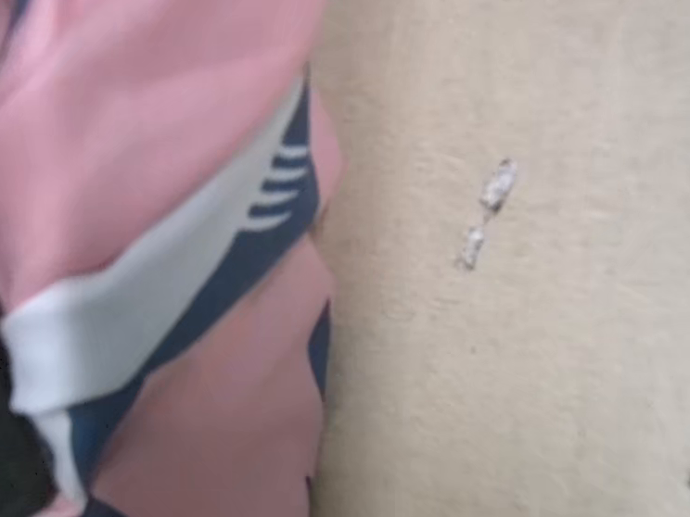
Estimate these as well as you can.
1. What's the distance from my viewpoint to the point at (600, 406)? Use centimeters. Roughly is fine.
10 centimeters.
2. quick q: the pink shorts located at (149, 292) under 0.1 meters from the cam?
Yes.
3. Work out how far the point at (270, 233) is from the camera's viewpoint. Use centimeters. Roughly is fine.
8 centimeters.
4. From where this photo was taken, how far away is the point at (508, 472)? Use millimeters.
104 millimeters.
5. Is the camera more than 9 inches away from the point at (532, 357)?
No.
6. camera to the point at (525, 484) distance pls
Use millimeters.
103 millimeters.
